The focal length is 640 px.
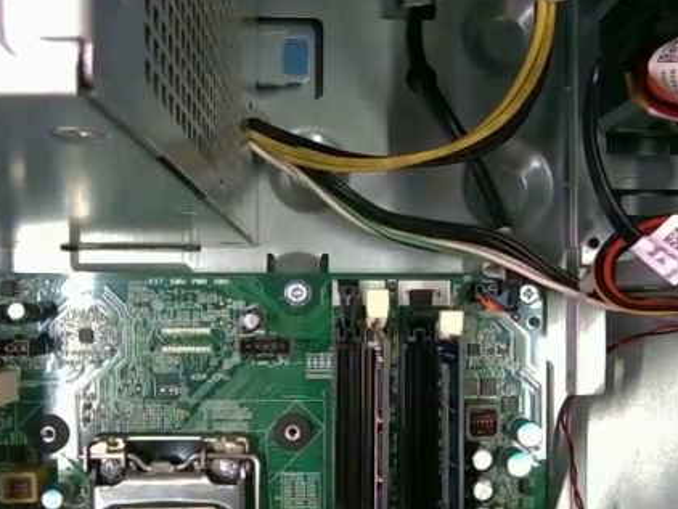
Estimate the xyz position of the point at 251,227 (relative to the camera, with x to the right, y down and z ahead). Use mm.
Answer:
(-26, -8, 190)

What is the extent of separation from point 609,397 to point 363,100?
13.1 cm

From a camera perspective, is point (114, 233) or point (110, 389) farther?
point (110, 389)

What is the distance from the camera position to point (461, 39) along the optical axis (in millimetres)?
218

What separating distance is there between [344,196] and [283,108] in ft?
0.142

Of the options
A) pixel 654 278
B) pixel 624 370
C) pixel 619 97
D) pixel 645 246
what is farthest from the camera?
pixel 624 370

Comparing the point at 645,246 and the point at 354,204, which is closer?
the point at 645,246

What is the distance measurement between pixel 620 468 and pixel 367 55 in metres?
0.164

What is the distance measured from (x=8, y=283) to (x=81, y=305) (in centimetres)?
2.3

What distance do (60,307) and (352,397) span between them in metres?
0.094

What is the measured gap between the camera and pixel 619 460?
0.212 m

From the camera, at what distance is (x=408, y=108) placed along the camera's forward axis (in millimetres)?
215

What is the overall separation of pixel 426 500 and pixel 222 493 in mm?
61

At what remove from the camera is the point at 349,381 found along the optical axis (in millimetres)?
192

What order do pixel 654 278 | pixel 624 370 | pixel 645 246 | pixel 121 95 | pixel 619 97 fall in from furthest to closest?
pixel 624 370
pixel 619 97
pixel 654 278
pixel 645 246
pixel 121 95

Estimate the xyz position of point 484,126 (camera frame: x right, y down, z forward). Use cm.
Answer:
(3.6, -3.1, 15.9)

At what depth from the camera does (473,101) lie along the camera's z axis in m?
0.216

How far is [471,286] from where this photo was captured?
0.199m

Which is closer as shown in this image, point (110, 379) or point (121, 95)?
point (121, 95)

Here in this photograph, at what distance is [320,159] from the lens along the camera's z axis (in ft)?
0.586

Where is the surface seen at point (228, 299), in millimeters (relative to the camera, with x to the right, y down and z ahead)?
(-34, 14, 198)

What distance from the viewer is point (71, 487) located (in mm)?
189

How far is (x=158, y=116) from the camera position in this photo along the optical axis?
0.083 meters
